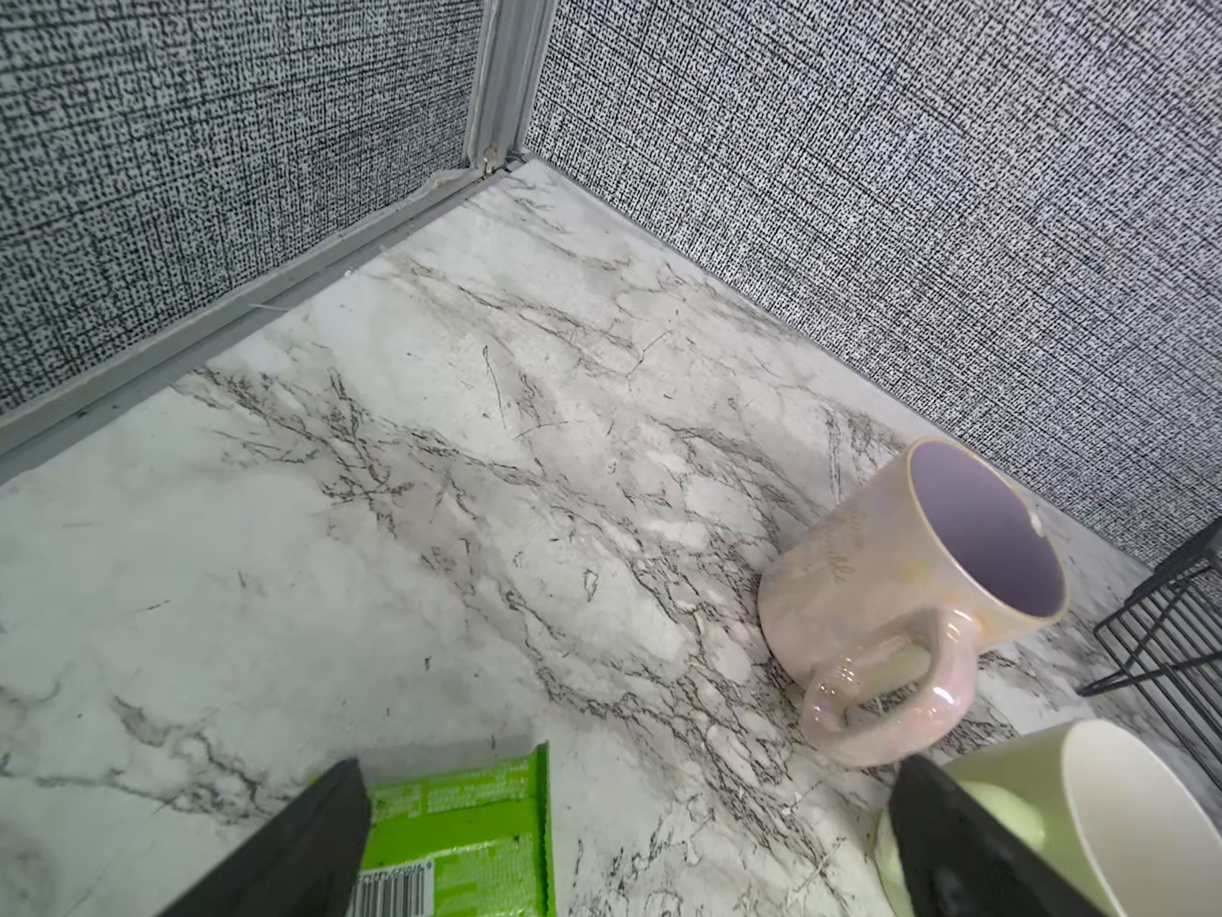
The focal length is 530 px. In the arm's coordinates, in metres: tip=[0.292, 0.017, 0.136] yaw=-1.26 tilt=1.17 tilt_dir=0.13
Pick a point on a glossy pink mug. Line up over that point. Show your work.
Glossy pink mug: at (847, 576)
Going straight down, the gripper lands at: (482, 865)
Gap right in the image ≈ 0.137 m
Gap up in the image ≈ 0.100 m
Image right, in the arm's axes = (cos(yaw), sin(yaw)) = (cos(-1.26), sin(-1.26)) = (0.306, -0.952)
Image up, in the arm's axes = (-sin(yaw), cos(yaw)) = (0.952, 0.306)
Move = gap right · image right + gap up · image up = 0.137 · (0.306, -0.952) + 0.100 · (0.952, 0.306) = (0.137, -0.100) m
Target = tip + move = (0.292, 0.017) + (0.137, -0.100) = (0.429, -0.083) m
Length of the move = √(0.137² + (-0.100)²) = 0.170 m
Lined up before moving (within 0.02 m)? 0.170 ≥ 0.02, so no
